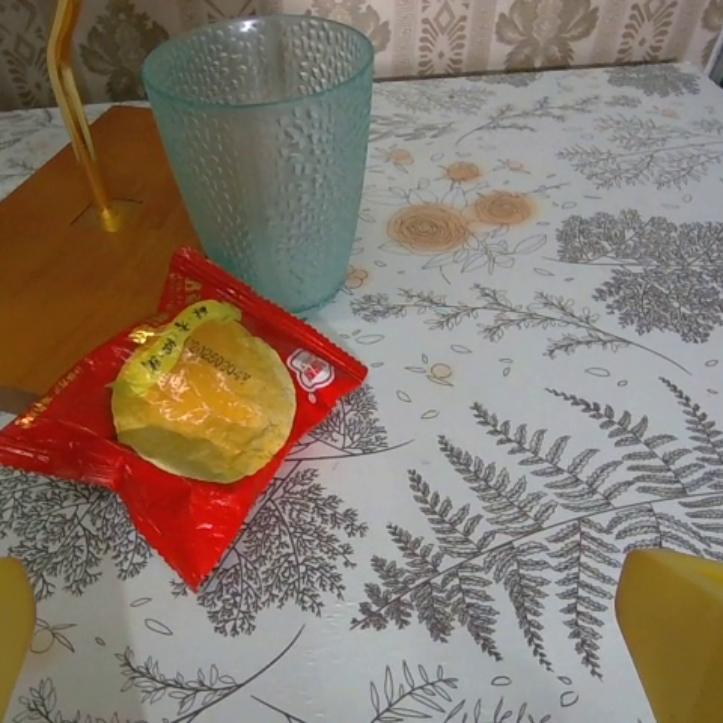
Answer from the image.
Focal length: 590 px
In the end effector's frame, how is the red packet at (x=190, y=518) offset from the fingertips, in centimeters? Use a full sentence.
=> The fingertips will meet the red packet at (x=190, y=518) after a gripper-frame move of 3.8 centimeters to the left, 4.3 centimeters down and 6.8 centimeters forward.
